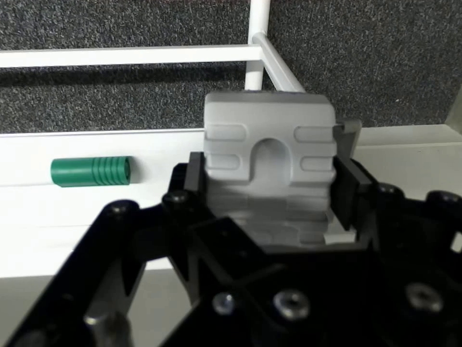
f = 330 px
[request] The green-capped marker — how wide is it in reality in cm? Format: JSON
[reply] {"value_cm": 1.7}
[request] How far back from the lens is the green-capped marker in cm? Format: JSON
[reply] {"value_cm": 19.3}
